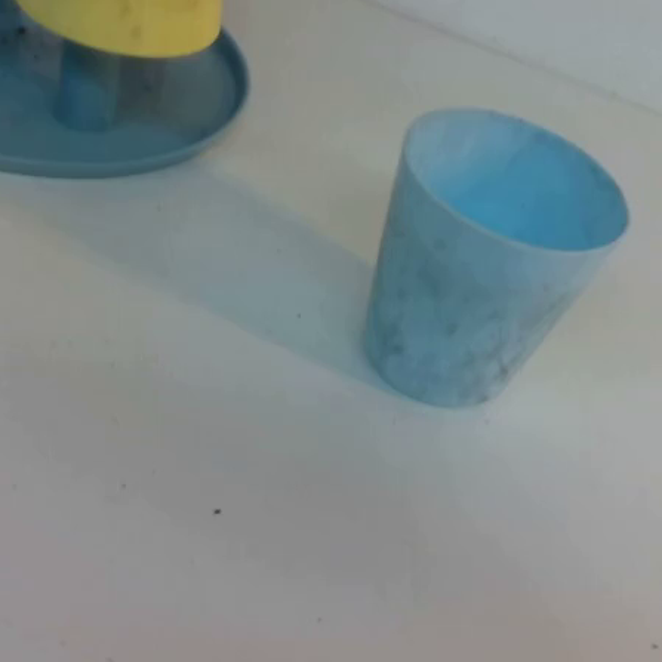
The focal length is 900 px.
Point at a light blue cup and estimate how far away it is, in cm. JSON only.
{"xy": [486, 255], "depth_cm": 27.5}
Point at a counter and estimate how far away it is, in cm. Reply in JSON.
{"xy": [138, 440], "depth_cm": 28.2}
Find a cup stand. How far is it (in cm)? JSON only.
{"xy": [79, 129], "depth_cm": 38.3}
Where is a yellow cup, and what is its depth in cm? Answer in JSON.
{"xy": [122, 5], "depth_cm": 31.4}
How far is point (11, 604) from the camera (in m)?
0.23
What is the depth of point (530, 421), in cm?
34.1
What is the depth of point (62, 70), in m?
0.37
